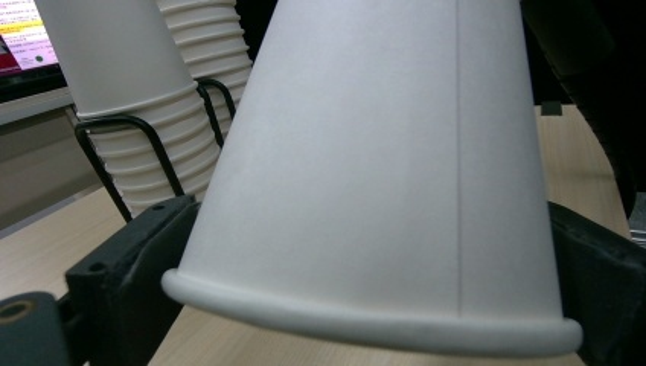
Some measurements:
**Distance of the surface at (354, 67) from the lens? No need to be exact. Answer in a sentence.**
That's 6 cm.

**Which is farther away in this picture, the surface at (116, 308) or the surface at (124, 194)? Answer in a sentence.**
The surface at (124, 194) is farther.

**From where the camera stands, is the surface at (575, 202) or the surface at (383, 19) closer? Answer in a sentence.**
The surface at (383, 19) is closer to the camera.

**Work out how far the surface at (58, 272) is from the camera's viewpoint. No need to be exact. Answer in a sentence.**
The surface at (58, 272) sits about 31 cm away.

**Find the distance between the surface at (76, 218) and the camera. No need to be exact. Tell me briefly.**
Approximately 41 cm.

**Estimate how far the surface at (354, 67) lies from the surface at (124, 194) in the physical scene. No need to be exact. Answer in a sentence.**
That's roughly 26 cm.

**Any idea how far the surface at (76, 218) is from the surface at (383, 19)? No need to be exact. Answer in a sentence.**
It comes to 48 cm.

